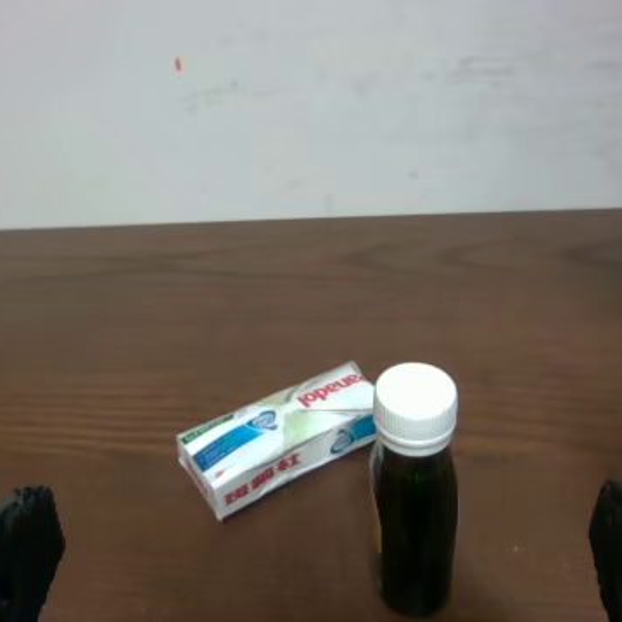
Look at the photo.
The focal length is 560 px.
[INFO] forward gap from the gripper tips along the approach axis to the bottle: 3.2 inches
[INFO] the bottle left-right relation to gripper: Right
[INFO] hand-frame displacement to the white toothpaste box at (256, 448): Left by 1.1 inches; down by 4.6 inches; forward by 6.2 inches
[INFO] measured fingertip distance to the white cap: 4.3 inches
